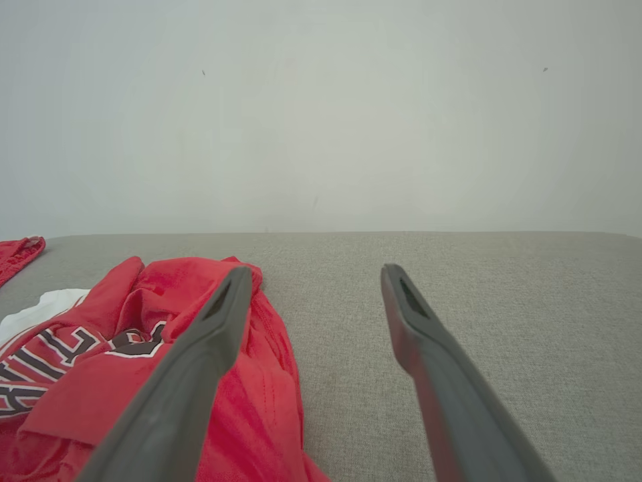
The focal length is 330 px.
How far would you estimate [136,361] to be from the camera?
209 millimetres

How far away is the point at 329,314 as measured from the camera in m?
0.299

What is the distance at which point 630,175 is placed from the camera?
525 millimetres

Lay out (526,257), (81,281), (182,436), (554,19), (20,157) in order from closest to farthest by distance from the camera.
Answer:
(182,436), (526,257), (81,281), (554,19), (20,157)

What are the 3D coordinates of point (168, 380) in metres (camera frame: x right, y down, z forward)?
(-0.033, 0.030, 0.068)

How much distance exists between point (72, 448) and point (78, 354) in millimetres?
69

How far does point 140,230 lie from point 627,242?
0.910m

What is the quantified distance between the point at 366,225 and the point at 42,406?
55.1 cm

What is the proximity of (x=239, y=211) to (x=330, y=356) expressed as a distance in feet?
1.682

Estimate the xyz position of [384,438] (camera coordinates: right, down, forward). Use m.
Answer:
(0.040, 0.123, 0.193)

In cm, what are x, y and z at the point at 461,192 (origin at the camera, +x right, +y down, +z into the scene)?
(25.6, -8.8, 59.7)

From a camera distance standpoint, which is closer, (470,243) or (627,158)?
(470,243)

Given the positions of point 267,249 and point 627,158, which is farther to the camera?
point 627,158

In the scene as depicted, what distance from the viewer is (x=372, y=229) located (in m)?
0.660

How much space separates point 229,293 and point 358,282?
10.07 inches

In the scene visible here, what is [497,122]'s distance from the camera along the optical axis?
1.790ft

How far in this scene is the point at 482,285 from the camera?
0.319m

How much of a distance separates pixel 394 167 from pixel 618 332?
16.90 inches

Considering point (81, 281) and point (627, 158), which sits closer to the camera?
point (81, 281)

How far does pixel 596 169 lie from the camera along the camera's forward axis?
1.752 feet

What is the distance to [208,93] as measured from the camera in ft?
2.071

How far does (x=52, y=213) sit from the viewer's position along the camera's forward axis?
2.704 feet

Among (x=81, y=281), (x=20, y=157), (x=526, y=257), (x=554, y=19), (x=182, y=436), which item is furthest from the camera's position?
(x=20, y=157)
